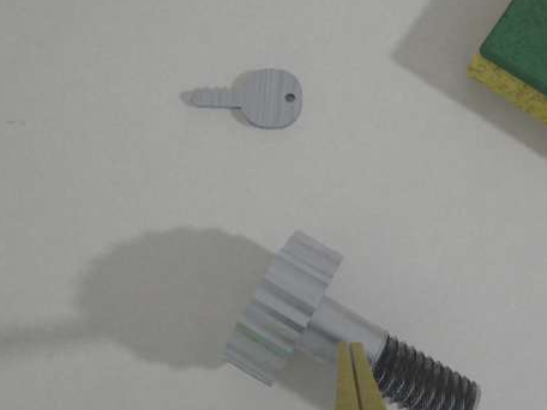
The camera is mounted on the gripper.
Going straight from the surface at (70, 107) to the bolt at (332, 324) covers 0.137 m.
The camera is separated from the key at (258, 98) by 0.217 m.
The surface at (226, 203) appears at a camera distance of 0.213 m.
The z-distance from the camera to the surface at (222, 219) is 0.212 m.
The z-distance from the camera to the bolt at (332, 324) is 0.170 m.
